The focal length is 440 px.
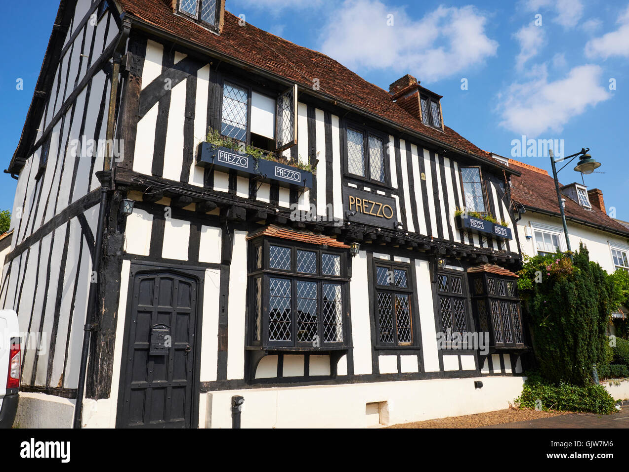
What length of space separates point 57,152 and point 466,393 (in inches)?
409

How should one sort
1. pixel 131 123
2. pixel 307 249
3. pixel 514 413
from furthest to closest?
pixel 514 413 → pixel 307 249 → pixel 131 123

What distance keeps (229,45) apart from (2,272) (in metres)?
8.83

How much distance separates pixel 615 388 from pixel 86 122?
14.1 metres

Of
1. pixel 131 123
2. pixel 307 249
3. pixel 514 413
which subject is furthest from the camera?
pixel 514 413

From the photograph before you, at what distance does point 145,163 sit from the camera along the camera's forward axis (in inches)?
266

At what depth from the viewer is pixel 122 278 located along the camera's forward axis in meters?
6.34

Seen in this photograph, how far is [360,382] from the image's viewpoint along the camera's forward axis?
334 inches

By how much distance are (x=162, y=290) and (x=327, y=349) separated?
2.96m

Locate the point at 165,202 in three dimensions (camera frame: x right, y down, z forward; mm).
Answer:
(-2346, -522, 6954)

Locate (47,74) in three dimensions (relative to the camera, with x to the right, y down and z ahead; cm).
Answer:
(-702, -425, 1160)

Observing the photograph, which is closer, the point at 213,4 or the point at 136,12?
the point at 136,12

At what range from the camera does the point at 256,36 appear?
35.5ft

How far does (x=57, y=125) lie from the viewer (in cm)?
998

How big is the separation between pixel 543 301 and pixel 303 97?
796cm

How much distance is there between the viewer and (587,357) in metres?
10.5

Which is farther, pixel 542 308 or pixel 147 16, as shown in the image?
pixel 542 308

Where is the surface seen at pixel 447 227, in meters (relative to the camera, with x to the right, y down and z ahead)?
(3.33, -0.22, 10.97)

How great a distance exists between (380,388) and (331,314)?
5.87ft

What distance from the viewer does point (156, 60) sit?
7.25 metres

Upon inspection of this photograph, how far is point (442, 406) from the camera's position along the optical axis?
926cm

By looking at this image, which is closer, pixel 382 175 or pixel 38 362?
pixel 38 362

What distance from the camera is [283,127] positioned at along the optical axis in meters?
8.47
